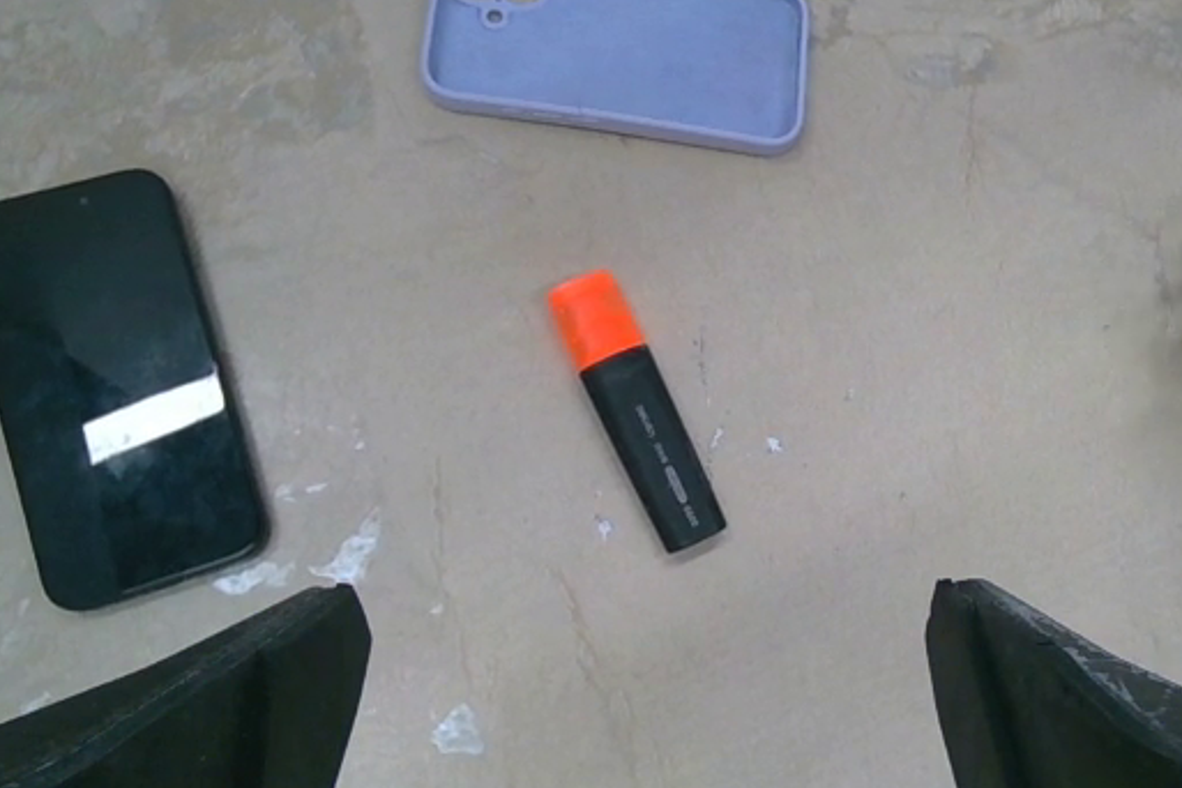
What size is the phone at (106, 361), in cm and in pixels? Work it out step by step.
Physical size ≈ 14.7 cm
Opposite edges: (62, 187), (165, 589)
Size in the image = sqrt((165 - 62)^2 + (589 - 187)^2) = 415 px
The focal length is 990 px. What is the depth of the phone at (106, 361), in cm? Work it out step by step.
Distance = focal length * physical size / size in the image = 990 * 14.7 / 415 = 35.1 cm
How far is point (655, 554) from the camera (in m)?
0.357
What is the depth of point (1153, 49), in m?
0.448
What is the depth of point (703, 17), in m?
0.409
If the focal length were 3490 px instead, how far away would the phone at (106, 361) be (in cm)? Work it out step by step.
Distance = focal length * physical size / size in the image = 3490 * 14.7 / 415 = 123.6 cm
